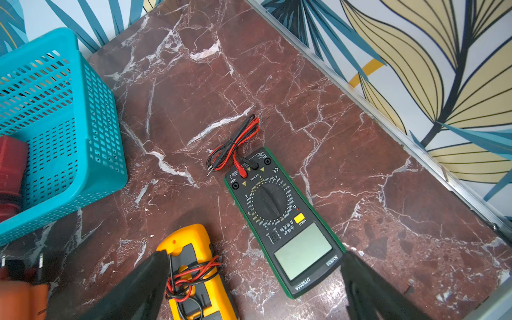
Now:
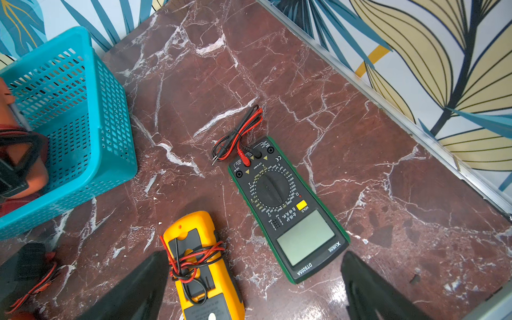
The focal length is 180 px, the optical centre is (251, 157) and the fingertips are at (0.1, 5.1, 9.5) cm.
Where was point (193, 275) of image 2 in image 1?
[188, 293]
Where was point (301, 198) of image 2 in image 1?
[298, 211]
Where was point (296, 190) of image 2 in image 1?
[293, 202]
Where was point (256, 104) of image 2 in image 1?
[252, 114]
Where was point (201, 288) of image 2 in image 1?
[197, 307]
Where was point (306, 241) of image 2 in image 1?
[304, 255]
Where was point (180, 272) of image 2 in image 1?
[174, 290]
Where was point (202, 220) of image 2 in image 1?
[198, 234]
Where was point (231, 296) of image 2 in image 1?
[227, 313]
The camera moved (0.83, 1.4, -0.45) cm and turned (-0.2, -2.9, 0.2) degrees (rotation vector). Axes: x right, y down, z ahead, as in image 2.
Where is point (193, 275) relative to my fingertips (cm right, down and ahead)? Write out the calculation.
Match in image 1: (188, 293)
Lens distortion: small
Without the rotation = (188, 293) rotated by (0.2, 2.9, -0.2) degrees = (199, 290)
Disparity in y = 290 - 275 = 15 px
Pixels from centre = 290 - 157 = 133 px
Depth = (focal length * move down - pixels from centre * move ahead) / disparity = (180 * 1.4 - 133 * (-0.45)) / 15 = (252 - (-59.85)) / 15 = 311.85 / 15 = 20.8 cm
Right of the camera ~ -6.8 cm
Down from the camera ~ 12.8 cm
From the fingertips = (right, down, depth) - fingertips = (-6.8, 12.8, 20.8) - (0.1, 5.1, 9.5) = (-6.9, 7.7, 11.3) cm
Would closing now pinch that exact spot? no
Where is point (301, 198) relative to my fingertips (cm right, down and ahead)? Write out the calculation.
Match in image 1: (298, 211)
Lens distortion: small, but non-square pixels can throw off triangulation
Estimated depth ~ 23.4 cm
Right of the camera ~ 6.5 cm
Down from the camera ~ 4.9 cm
From the fingertips = (right, down, depth) - fingertips = (6.5, 4.9, 23.4) - (0.1, 5.1, 9.5) = (6.4, -0.2, 13.9) cm
Would closing now pinch that exact spot? no
